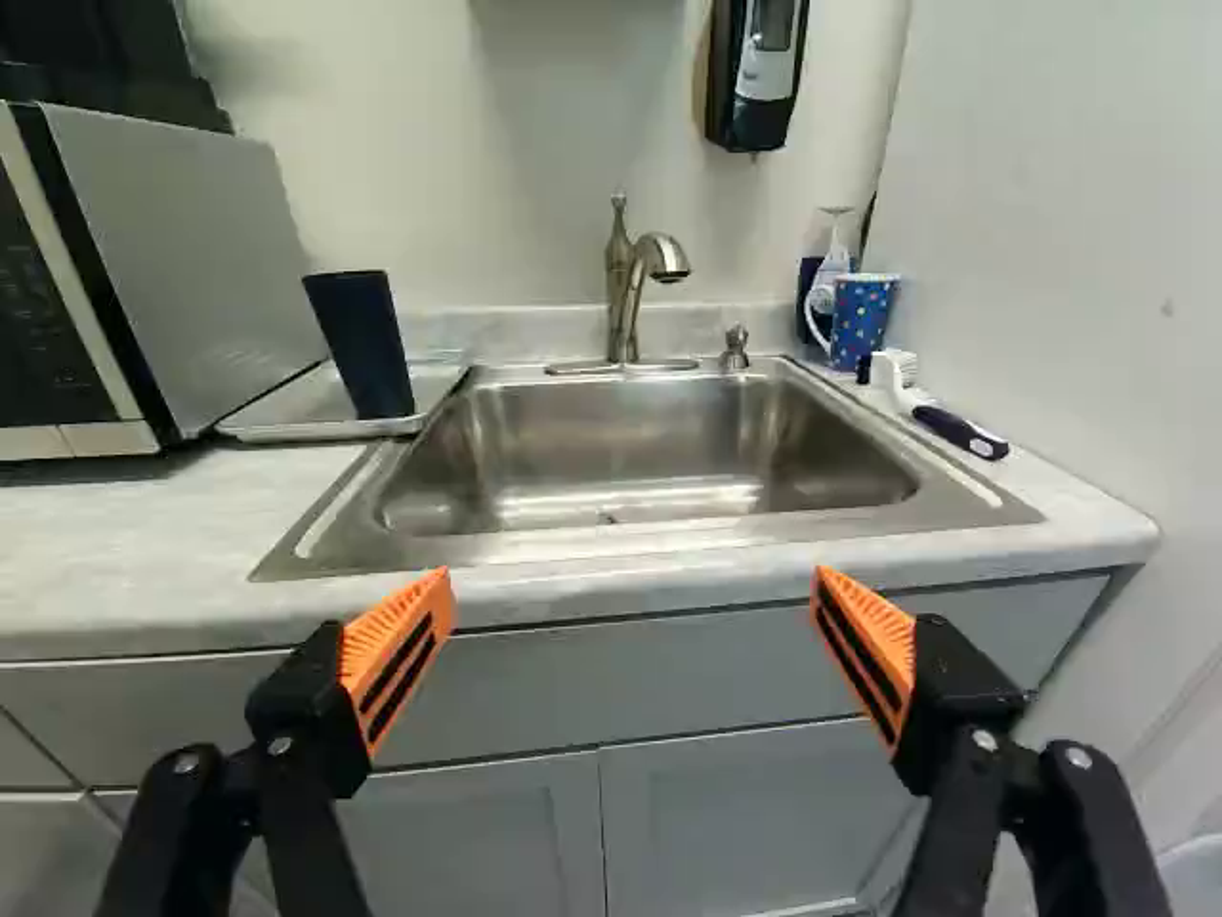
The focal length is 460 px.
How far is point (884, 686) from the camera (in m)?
0.13
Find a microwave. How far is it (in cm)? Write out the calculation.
Position in the image: (155, 306)
Endpoints: (164, 125), (164, 447)
Size in the image = 447 − 125 = 322 px
Actual size ≈ 32.0 cm
Distance from the camera = focal length × actual size ÷ size in the image = 460 × 32.0 ÷ 322 = 45.7 cm
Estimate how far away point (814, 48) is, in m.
0.67
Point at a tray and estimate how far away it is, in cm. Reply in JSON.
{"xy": [312, 409], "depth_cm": 58.9}
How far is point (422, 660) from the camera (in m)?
0.16
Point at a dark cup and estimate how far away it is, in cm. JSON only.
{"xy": [354, 306], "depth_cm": 50.3}
